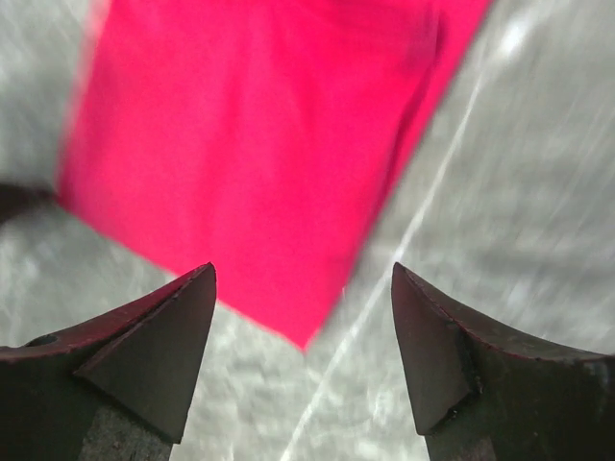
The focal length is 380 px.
What distance separates point (106, 305) from the camera (centimeters)? Reply in plain English.
The z-distance from the camera to point (106, 305) is 29.6 cm.
Camera distance of point (421, 41) (centimeters)? Reply in plain English.
Point (421, 41) has a depth from the camera of 20.1 cm.
Distance of point (235, 186) from the lens (centimeters)? Reply in plain English.
The estimated depth of point (235, 186) from the camera is 23.8 cm.
So how far away from us is point (442, 406) in this picture (centimeters)? Reply in plain English.
The range from the camera to point (442, 406) is 8.8 cm.
